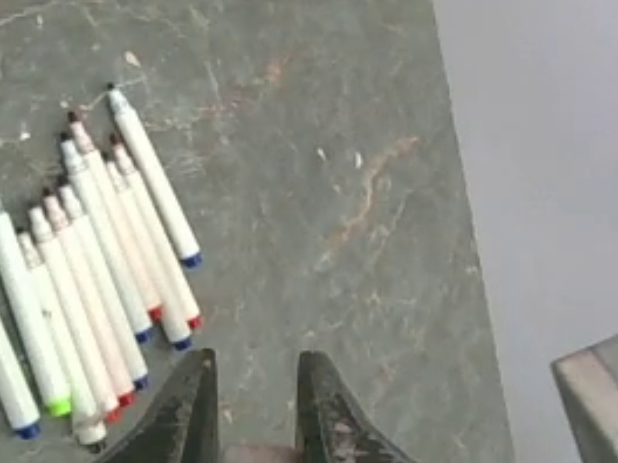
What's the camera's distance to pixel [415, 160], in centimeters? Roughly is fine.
Pixel [415, 160] sits about 64 centimeters away.
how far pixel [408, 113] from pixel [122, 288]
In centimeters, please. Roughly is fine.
Around 35 centimeters.
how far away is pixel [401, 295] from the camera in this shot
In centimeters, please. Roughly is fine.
Depth: 59 centimeters.
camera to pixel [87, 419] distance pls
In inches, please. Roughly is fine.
I'd say 13 inches.
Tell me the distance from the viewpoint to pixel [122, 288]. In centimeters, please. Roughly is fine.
It's 35 centimeters away.
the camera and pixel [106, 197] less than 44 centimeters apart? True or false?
True.
